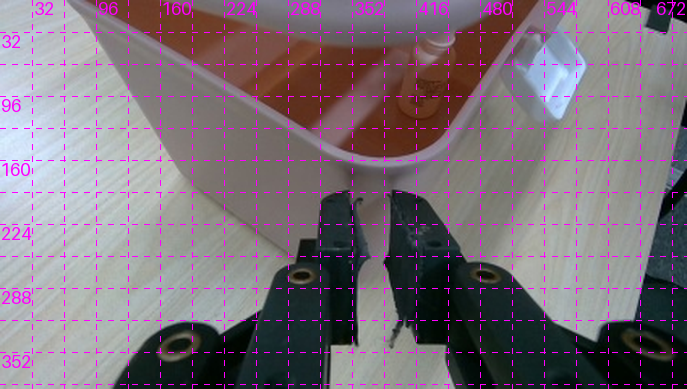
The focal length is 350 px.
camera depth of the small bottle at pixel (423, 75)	9 inches
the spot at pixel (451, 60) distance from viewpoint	9 inches
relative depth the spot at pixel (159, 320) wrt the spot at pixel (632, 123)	-4 inches
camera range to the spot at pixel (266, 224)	7 inches
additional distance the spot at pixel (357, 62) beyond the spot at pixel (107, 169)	3 inches
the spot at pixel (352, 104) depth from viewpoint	11 inches
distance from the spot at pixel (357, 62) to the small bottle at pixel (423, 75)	3 inches
